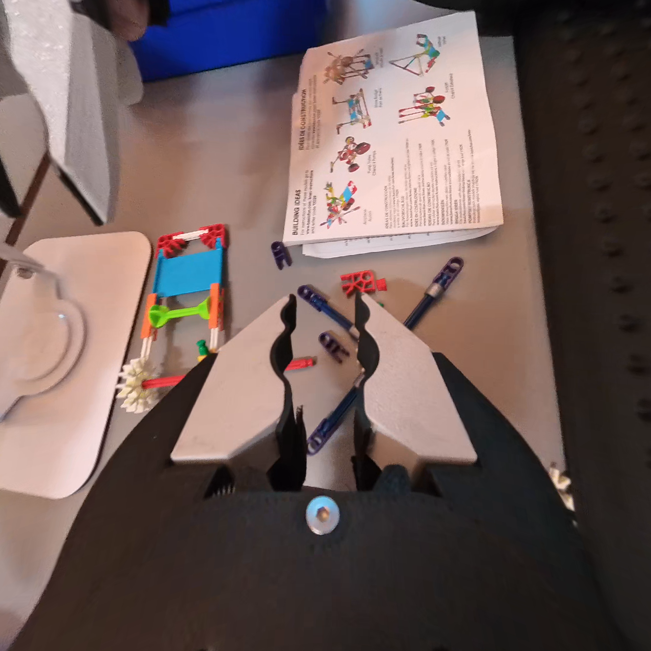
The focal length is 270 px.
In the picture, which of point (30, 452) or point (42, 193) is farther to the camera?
point (42, 193)

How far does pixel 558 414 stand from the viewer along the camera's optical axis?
0.154 m

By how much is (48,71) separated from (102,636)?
141 mm

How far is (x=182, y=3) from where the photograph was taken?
0.833 ft

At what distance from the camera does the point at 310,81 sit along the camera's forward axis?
23.5 centimetres

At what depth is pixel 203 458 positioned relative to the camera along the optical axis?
2.45 inches

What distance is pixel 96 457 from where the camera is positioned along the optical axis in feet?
0.674

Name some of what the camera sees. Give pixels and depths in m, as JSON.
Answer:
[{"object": "purple clip", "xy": [333, 347], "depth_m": 0.192}, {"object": "instruction booklet", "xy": [391, 141], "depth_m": 0.203}]

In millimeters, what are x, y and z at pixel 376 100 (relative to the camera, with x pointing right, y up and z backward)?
(40, 179, -217)

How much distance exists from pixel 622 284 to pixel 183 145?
0.378m

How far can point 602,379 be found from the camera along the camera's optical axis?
139mm

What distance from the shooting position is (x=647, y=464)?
0.124 meters

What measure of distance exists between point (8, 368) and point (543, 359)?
42.2cm

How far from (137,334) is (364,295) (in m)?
0.207

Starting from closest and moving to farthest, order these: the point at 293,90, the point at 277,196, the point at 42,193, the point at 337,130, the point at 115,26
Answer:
the point at 115,26
the point at 337,130
the point at 277,196
the point at 293,90
the point at 42,193

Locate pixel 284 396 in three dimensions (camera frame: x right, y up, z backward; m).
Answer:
(-0.011, -0.020, -0.077)

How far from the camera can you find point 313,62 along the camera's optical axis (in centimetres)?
24.0

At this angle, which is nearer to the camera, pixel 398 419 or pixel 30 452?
pixel 398 419
